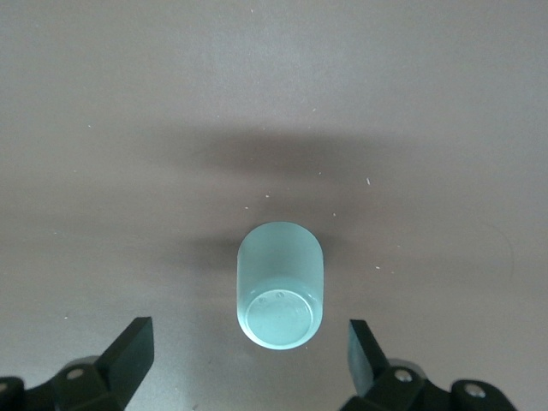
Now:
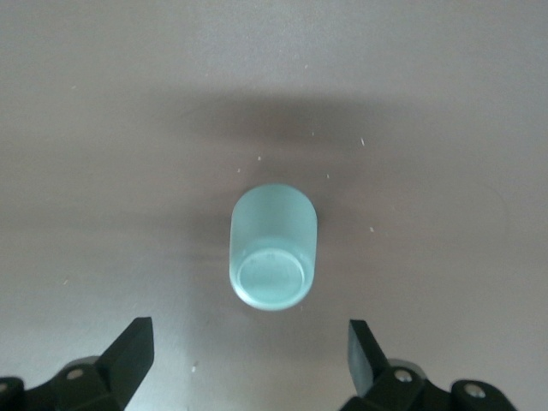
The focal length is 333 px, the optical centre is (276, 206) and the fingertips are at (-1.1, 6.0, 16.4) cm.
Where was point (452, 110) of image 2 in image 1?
[454, 153]
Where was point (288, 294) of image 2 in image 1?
[296, 335]
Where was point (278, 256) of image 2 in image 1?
[287, 295]
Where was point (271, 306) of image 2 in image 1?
[278, 346]
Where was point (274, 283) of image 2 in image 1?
[282, 323]
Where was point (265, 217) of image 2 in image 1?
[273, 255]
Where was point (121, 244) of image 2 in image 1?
[125, 279]
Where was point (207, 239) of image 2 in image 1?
[213, 276]
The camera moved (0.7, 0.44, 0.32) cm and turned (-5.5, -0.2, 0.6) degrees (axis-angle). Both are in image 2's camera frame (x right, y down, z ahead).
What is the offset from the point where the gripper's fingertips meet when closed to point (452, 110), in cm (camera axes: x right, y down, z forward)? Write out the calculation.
Match in image 1: (454, 153)
Lens distortion: small
Without the rotation = (454, 153) rotated by (5.5, 0.2, -0.6) degrees = (458, 118)
Disparity in y = 118 - 110 = 8 px, too small to triangulate
Estimated depth ≈ 25.5 cm
Right of the camera ≈ 13.7 cm
Down from the camera ≈ -7.4 cm
From the fingertips = (right, down, depth) - fingertips = (13.7, -7.4, 25.5) - (-1.1, 6.0, 16.4) = (14.8, -13.4, 9.1) cm
If I closed now, would that point be between the fingertips? no
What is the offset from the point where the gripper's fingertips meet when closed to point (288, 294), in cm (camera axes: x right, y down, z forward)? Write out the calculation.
Match in image 1: (296, 335)
Lens distortion: small
Without the rotation = (296, 335) rotated by (5.5, 0.2, -0.6) degrees = (298, 299)
Disparity in x = 298 - 288 = 10 px
Pixels from centre = 298 - 276 = 22 px
Depth = (focal length × move right - pixels from centre × move ahead) / disparity = (333 × 0.7 - 22 × 0.32) / 10 = (233.1 - 7.04) / 10 = 226.06 / 10 = 22.6 cm
Right of the camera = (x - centre x) × depth / focal length = (288 - 276) × 22.6 / 333 = 0.8 cm
Down from the camera = (y - centre y) × depth / focal length = (294 - 206) × 22.6 / 333 = 6.0 cm
From the fingertips = (right, down, depth) - fingertips = (0.8, 6.0, 22.6) - (-1.1, 6.0, 16.4) = (1.9, 0.0, 6.2) cm
If I closed now, would that point be between the fingertips? no
